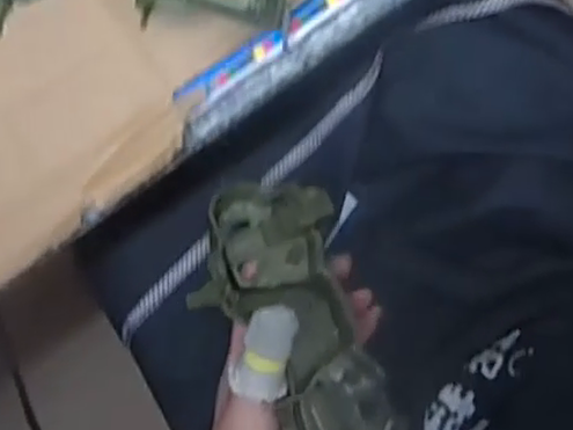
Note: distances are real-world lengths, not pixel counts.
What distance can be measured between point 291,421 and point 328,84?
0.636 ft

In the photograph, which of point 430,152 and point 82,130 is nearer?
point 82,130

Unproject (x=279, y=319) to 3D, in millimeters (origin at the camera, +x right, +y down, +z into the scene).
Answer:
(-3, 50, 381)

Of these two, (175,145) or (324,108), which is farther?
(324,108)

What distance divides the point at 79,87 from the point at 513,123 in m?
0.247

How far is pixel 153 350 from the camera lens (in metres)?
0.498

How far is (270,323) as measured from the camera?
38.4 cm

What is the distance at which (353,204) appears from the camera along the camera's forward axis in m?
0.504

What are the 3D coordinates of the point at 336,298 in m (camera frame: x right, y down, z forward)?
(0.028, 0.046, 0.436)

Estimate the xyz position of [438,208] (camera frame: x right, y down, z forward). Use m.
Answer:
(0.092, -0.004, 0.470)

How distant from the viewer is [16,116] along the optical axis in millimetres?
363

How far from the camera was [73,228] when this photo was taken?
1.204 feet

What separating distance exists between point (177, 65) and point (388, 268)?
0.191 metres

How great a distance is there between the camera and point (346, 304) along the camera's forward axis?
43.7 cm

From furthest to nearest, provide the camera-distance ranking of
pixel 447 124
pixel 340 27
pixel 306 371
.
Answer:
pixel 447 124
pixel 306 371
pixel 340 27

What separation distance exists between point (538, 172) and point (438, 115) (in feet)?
0.227

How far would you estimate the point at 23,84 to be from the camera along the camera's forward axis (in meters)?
0.359

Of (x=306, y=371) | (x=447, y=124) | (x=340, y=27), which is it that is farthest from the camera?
(x=447, y=124)

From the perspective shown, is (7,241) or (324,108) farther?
(324,108)

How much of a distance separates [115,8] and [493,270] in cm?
25.2

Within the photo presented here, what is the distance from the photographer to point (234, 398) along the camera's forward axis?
409 millimetres

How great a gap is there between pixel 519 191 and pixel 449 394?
12.7 centimetres

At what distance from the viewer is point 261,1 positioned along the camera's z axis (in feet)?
0.988
